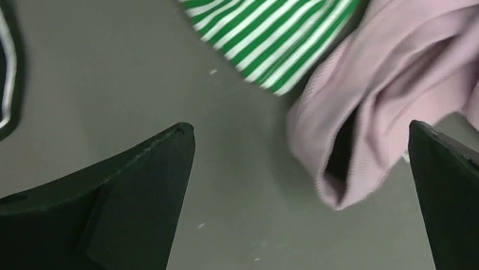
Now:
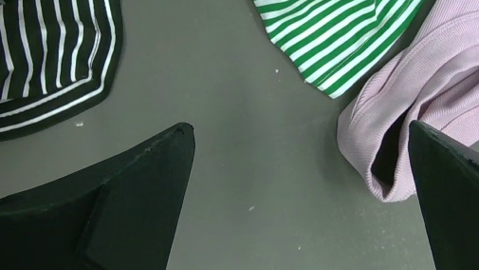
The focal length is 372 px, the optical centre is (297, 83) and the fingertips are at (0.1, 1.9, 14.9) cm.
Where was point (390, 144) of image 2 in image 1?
[343, 146]
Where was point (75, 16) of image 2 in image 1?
out of view
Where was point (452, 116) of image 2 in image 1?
[410, 100]
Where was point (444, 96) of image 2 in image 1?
[399, 80]
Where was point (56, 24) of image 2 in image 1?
out of view
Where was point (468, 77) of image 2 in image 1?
[423, 56]
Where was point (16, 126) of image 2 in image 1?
out of view
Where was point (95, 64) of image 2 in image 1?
out of view
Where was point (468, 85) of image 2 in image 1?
[424, 64]
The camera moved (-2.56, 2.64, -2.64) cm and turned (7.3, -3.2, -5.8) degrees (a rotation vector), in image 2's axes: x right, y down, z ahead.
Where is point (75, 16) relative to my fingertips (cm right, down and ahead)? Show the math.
Same point in image 1: out of view, so can't triangulate
Depth ≈ 22.6 cm
Right of the camera = (x - centre x) * depth / focal length = (75 - 297) * 22.6 / 372 = -13.5 cm
Down from the camera = (y - centre y) * depth / focal length = (16 - 83) * 22.6 / 372 = -4.1 cm
From the fingertips = (right, down, depth) - fingertips = (-13.5, -4.1, 22.6) - (0.1, 1.9, 14.9) = (-13.6, -6.0, 7.7) cm
Between the fingers? no
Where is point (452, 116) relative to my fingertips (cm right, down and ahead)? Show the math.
Same point in image 1: (410, 100)
Lens distortion: small
Without the rotation = (410, 100) rotated by (-7.3, 3.2, 5.8) degrees = (430, 162)
Shift in y = 162 - 116 = 46 px
Pixels from centre = 162 - 83 = 79 px
Depth = (focal length * move down - pixels from centre * move ahead) / shift = (372 * 2.64 - 79 * (-2.64)) / 46 = (982.08 - (-208.56)) / 46 = 1190.64 / 46 = 25.9 cm
Right of the camera = (x - centre x) * depth / focal length = (452 - 297) * 25.9 / 372 = 10.8 cm
Down from the camera = (y - centre y) * depth / focal length = (116 - 83) * 25.9 / 372 = 2.3 cm
From the fingertips = (right, down, depth) - fingertips = (10.8, 2.3, 25.9) - (0.1, 1.9, 14.9) = (10.7, 0.4, 11.0) cm
Between the fingers? no
